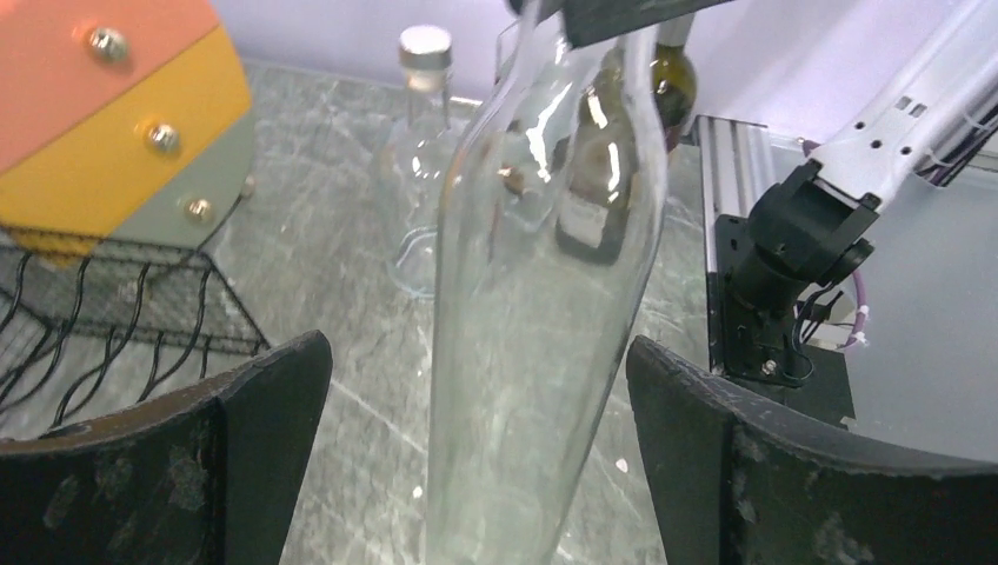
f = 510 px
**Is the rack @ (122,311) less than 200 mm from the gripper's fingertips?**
No

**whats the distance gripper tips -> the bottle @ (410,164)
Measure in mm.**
approx 253 mm

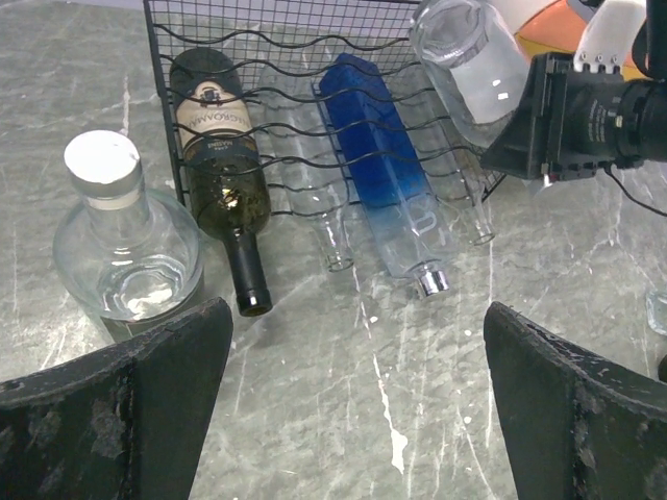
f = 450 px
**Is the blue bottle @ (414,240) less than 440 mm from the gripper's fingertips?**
Yes

